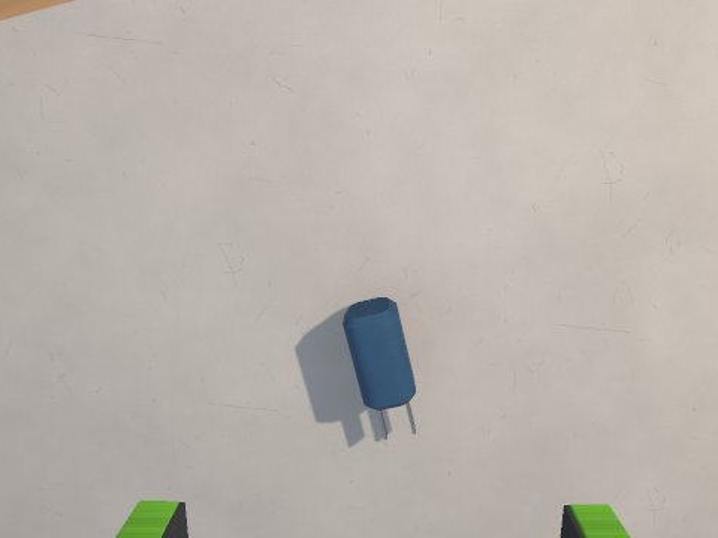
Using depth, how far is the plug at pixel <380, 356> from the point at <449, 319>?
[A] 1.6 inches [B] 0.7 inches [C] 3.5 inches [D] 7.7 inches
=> A
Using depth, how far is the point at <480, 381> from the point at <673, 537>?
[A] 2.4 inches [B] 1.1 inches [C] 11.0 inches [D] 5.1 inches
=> D
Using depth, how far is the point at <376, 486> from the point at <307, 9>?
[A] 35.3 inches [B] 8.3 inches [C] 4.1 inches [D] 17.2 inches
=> B
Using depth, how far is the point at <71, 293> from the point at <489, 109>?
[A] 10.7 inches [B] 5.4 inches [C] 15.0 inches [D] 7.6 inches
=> D
